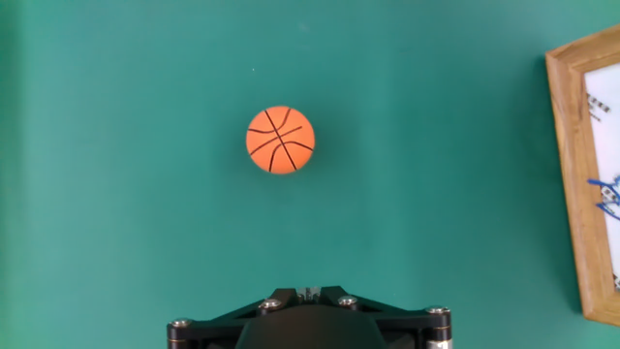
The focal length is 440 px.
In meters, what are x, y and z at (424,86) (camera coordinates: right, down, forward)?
(0.108, -0.091, 0.427)

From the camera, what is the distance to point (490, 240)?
1.398ft

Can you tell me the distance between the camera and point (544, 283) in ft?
1.398

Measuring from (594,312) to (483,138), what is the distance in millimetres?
192

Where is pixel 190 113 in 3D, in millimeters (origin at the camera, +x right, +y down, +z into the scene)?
(-119, -64, 423)

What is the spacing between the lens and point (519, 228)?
427 mm

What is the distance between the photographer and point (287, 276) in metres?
0.423

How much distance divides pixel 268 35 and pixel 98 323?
321 millimetres

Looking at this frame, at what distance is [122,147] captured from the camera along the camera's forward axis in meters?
0.421

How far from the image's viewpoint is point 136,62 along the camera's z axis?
42.3 centimetres

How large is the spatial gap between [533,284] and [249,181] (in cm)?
29.3

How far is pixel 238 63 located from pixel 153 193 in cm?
15.0

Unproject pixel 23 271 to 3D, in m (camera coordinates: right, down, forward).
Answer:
(-0.277, 0.087, 0.418)

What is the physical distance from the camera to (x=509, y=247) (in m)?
0.426

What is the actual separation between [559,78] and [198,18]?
1.142 ft

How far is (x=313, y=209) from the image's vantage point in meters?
0.424

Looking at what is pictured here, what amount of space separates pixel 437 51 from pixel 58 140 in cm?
37.4

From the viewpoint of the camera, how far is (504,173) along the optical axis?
1.400ft
